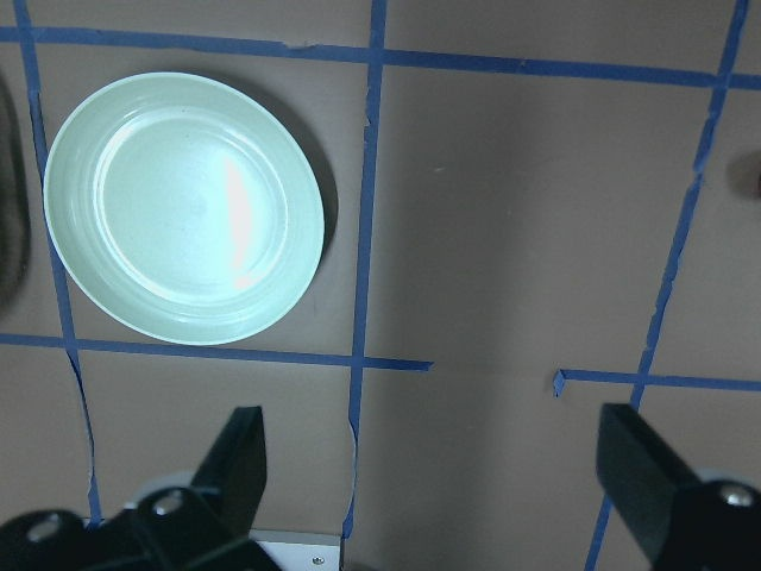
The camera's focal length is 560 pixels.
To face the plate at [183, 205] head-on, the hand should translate 16.9cm to the left and 4.3cm up.
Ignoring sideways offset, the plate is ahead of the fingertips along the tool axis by 26.1cm.
